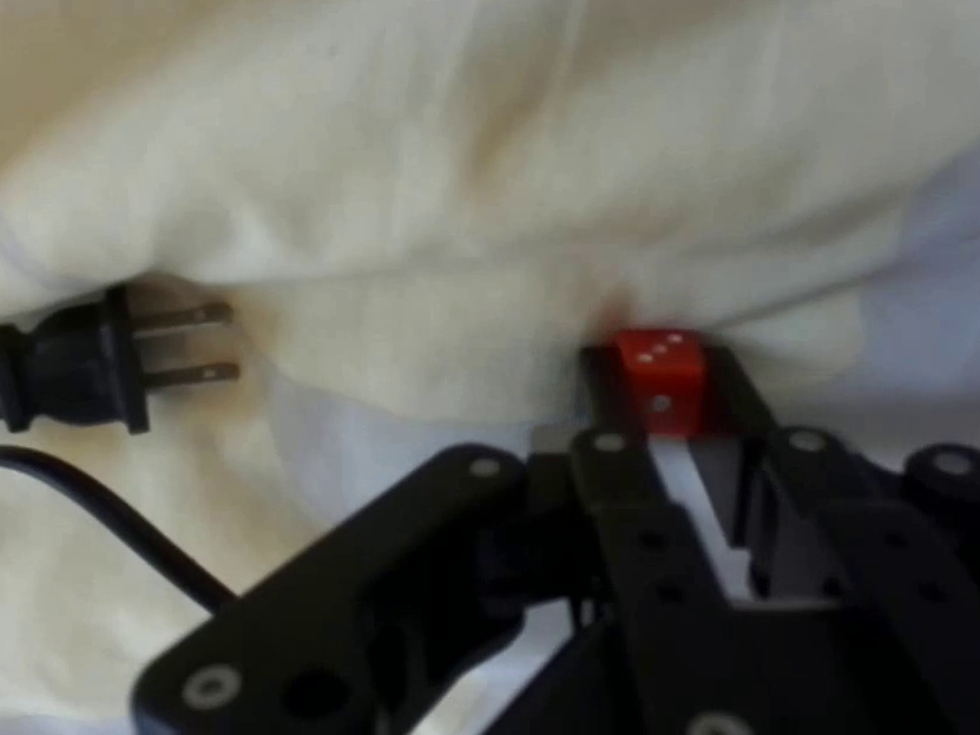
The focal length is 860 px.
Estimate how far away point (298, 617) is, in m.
0.091
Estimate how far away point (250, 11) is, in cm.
12.5
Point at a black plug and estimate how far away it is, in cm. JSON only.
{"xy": [54, 371], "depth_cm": 15.1}
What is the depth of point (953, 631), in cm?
8.2
